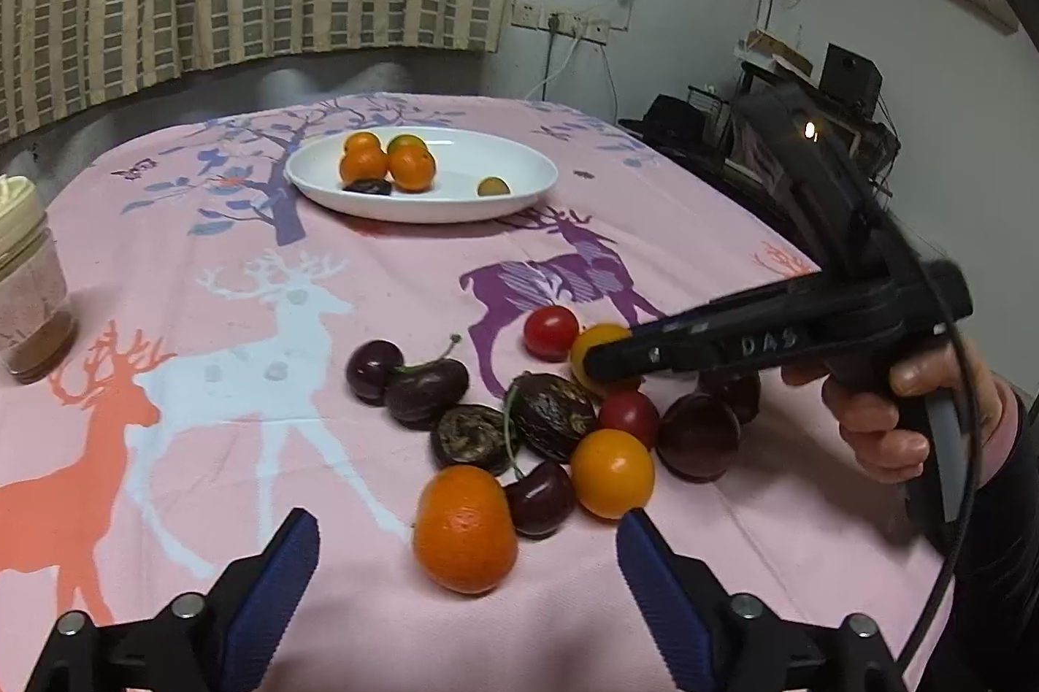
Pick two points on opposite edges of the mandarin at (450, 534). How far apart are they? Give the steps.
True size ≈ 3.3 cm
Opposite edges: (412, 545), (511, 518)
Size in pixels = √((511 - 412)² + (545 - 518)²) = 103 px
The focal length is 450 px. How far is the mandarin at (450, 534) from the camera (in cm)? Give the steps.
Distance from the camera = focal length · true size / size in pixels = 450 · 3.3 / 103 = 14.4 cm
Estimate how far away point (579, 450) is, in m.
0.174
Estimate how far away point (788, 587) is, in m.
0.152
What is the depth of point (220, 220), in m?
0.327
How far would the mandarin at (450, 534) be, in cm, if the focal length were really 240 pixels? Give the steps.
Distance from the camera = focal length · true size / size in pixels = 240 · 3.3 / 103 = 7.7 cm
